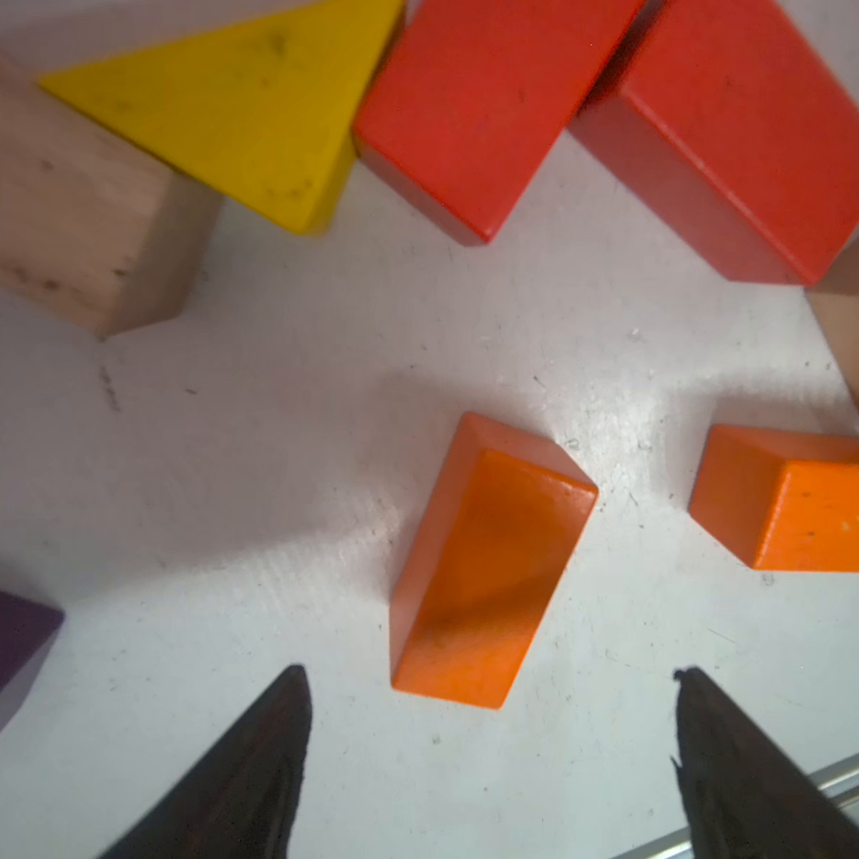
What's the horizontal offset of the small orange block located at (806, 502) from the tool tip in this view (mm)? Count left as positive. -81
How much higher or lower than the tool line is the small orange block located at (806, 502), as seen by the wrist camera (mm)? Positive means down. -17
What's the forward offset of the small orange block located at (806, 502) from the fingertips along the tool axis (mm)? 37
